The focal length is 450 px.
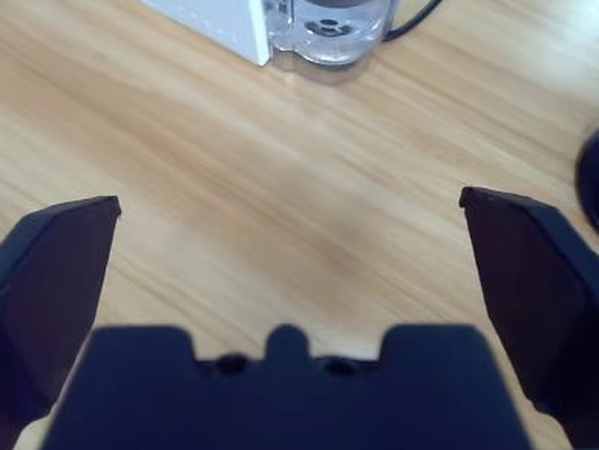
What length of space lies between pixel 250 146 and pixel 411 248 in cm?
13.4

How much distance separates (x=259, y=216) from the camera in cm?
31.4

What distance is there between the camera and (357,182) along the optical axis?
0.319 m

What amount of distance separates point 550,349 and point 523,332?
1.0 cm

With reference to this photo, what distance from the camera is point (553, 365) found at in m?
0.082

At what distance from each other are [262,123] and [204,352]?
0.542ft

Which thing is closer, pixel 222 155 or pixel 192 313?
pixel 192 313

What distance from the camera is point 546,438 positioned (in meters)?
0.266

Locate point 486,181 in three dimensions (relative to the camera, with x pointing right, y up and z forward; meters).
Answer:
(0.130, 0.030, 0.318)

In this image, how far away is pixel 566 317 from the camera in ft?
0.257

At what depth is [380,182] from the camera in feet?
1.046

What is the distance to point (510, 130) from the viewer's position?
326mm

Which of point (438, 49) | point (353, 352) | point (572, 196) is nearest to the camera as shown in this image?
point (353, 352)

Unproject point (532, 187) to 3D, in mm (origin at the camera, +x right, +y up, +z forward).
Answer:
(161, 26, 316)

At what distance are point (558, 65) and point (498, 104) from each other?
0.186 ft

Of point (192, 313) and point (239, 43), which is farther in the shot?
point (239, 43)

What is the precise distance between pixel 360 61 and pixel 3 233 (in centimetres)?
27.8

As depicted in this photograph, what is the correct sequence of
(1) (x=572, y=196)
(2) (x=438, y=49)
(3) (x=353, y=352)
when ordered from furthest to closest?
(2) (x=438, y=49), (1) (x=572, y=196), (3) (x=353, y=352)

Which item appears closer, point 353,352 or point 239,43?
point 353,352

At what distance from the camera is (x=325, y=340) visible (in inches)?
11.57

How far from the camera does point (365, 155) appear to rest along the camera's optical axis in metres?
0.324

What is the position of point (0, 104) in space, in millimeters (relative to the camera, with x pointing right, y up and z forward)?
(-225, 91, 338)

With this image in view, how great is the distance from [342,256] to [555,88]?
0.656 ft
